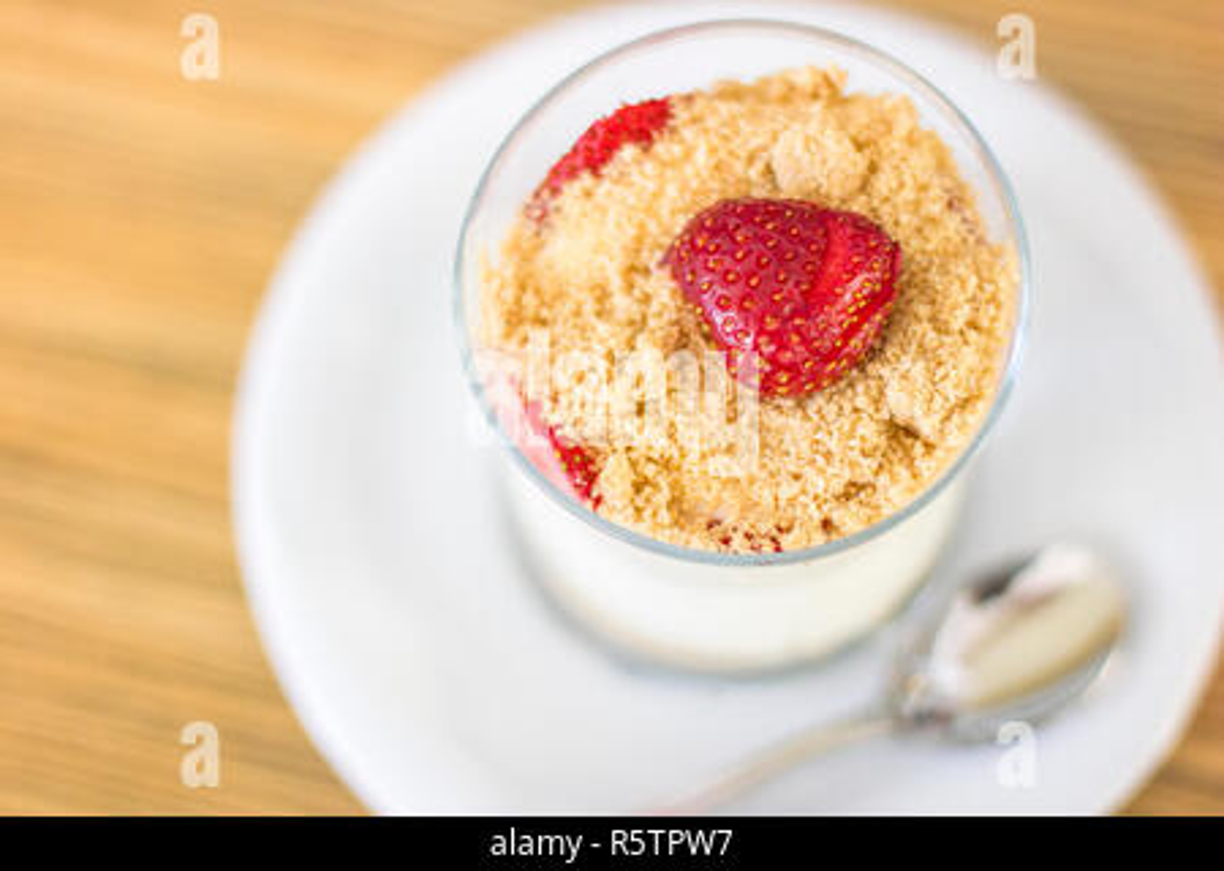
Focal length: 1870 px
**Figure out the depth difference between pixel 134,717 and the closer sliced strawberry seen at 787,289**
81mm

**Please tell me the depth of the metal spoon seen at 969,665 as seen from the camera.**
307mm

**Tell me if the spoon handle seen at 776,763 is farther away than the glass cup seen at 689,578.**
yes

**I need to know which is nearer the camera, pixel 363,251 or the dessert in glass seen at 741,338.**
the dessert in glass seen at 741,338

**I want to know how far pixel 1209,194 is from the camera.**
329mm

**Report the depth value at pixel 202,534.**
325mm

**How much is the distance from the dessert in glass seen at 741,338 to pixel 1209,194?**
129mm

